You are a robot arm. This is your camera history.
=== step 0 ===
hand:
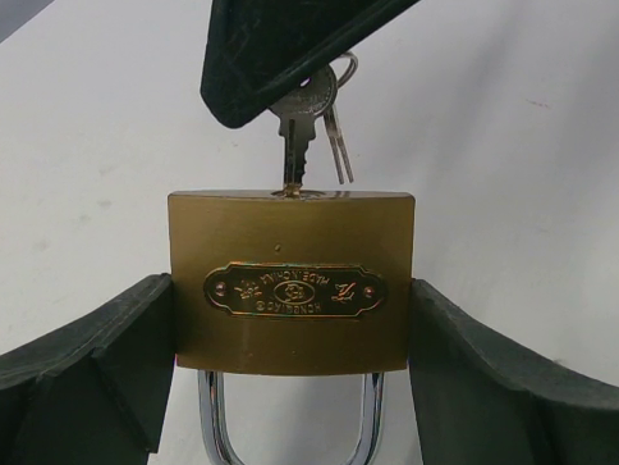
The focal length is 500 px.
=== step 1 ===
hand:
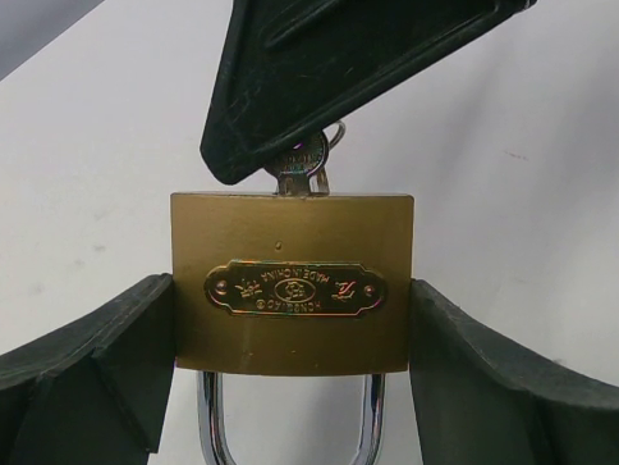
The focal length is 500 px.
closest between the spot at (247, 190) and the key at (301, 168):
the key at (301, 168)
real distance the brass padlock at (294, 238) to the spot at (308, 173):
2.2 centimeters
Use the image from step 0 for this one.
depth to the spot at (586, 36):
33.4 centimeters
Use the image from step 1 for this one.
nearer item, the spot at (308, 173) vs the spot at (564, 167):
the spot at (308, 173)
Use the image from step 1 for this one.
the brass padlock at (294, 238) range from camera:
13.6 centimeters
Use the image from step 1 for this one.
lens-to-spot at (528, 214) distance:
29.6 centimeters
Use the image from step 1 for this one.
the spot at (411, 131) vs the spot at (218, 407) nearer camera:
the spot at (218, 407)
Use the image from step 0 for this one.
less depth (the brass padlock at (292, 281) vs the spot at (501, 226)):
the brass padlock at (292, 281)
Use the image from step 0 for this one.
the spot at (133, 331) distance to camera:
10.4 centimeters
